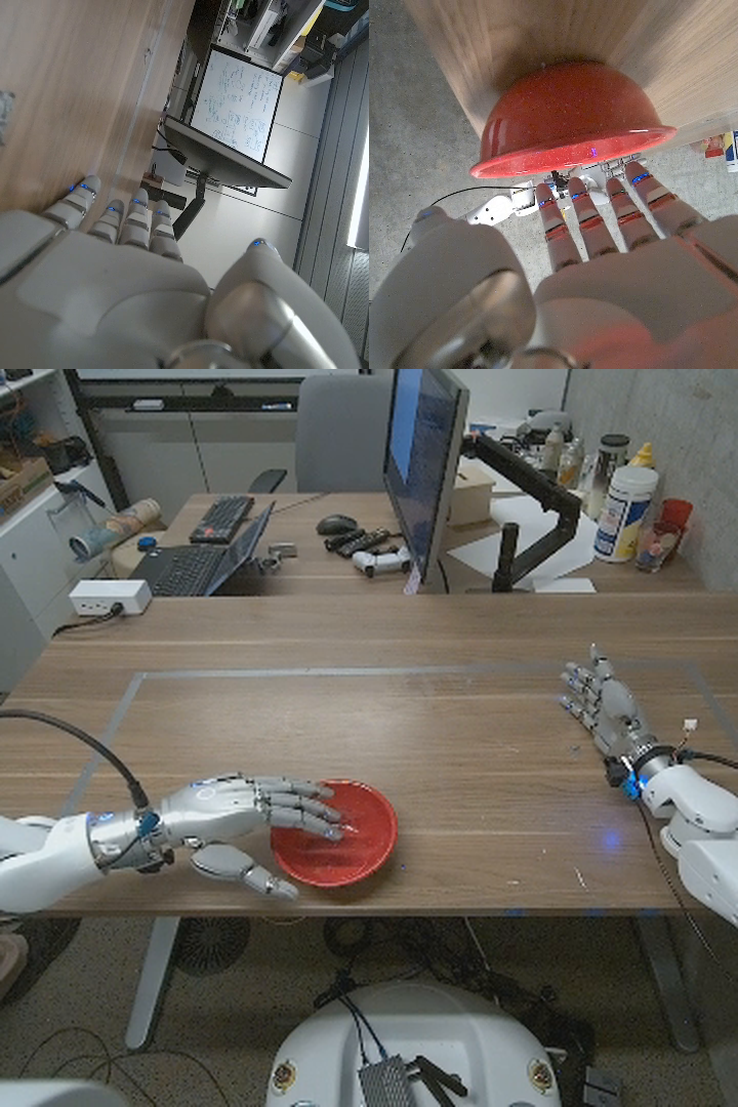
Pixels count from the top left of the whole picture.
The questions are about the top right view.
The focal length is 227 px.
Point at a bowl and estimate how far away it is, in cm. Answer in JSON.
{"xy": [566, 113], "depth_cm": 12.2}
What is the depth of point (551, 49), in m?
0.135
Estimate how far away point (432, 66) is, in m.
0.962
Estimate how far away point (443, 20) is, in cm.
10.0
